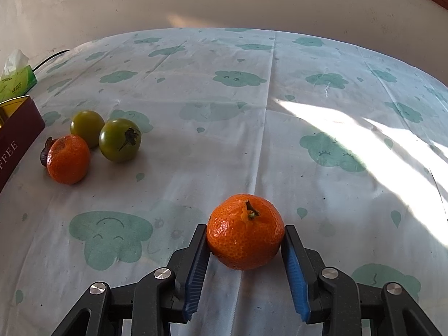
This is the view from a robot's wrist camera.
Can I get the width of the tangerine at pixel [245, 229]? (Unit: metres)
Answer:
0.037 metres
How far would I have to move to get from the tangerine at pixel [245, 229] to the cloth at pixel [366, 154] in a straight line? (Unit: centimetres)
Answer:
14.4 centimetres
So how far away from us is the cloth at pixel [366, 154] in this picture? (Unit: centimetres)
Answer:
18.1 centimetres
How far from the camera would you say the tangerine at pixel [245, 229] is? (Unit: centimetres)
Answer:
9.8 centimetres
